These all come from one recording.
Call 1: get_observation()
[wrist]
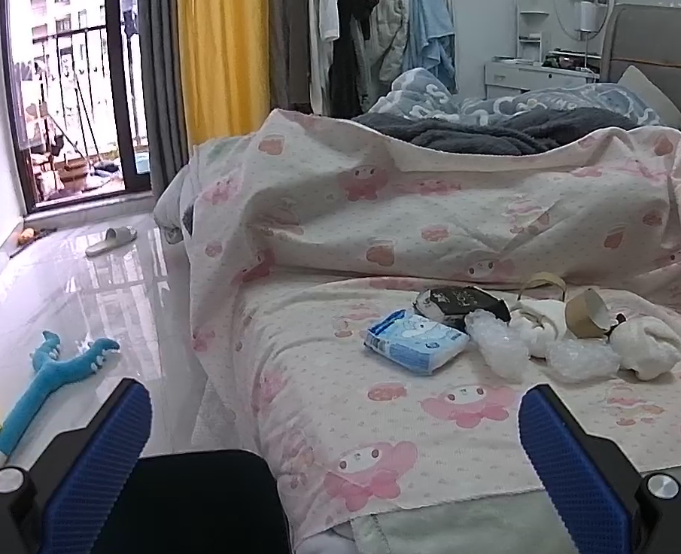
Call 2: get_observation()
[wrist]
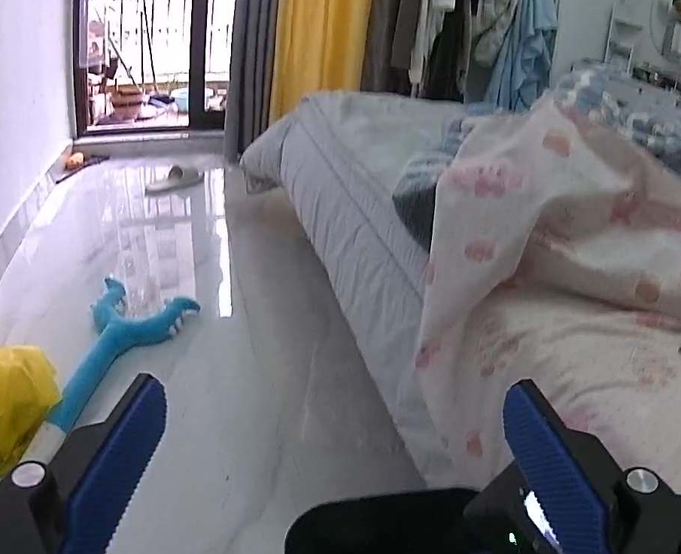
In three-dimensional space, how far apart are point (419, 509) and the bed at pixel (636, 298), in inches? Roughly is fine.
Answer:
Approximately 12 inches.
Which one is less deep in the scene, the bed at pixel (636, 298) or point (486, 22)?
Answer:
Looks like the bed at pixel (636, 298).
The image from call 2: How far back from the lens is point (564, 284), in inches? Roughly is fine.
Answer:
About 17 inches.
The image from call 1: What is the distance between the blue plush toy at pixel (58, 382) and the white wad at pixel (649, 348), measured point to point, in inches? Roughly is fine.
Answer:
approx 46 inches
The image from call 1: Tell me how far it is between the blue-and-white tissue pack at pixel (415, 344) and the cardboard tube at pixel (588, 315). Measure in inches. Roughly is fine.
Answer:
Straight line: 6 inches.
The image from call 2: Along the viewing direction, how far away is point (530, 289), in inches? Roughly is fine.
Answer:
The camera is 18 inches from point (530, 289).
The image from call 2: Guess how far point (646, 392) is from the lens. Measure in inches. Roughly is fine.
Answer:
Around 13 inches.
